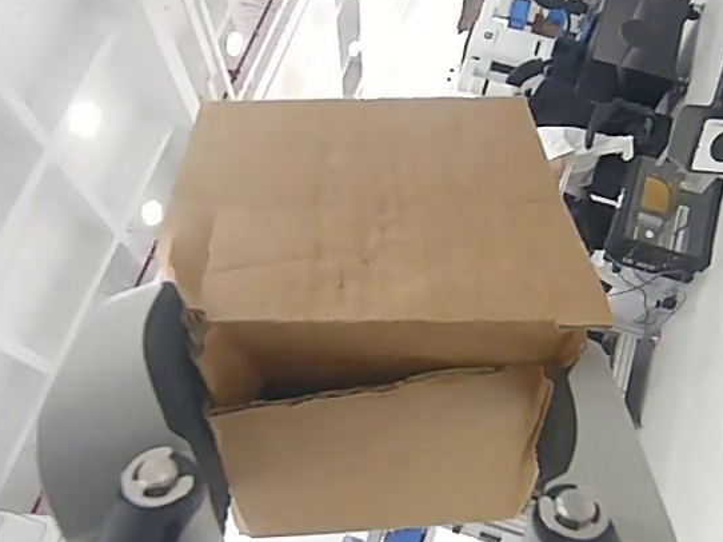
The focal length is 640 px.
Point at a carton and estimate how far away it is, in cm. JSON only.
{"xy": [384, 278], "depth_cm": 11.1}
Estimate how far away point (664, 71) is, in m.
4.168
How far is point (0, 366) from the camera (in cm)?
740.2
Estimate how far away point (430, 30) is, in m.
7.880
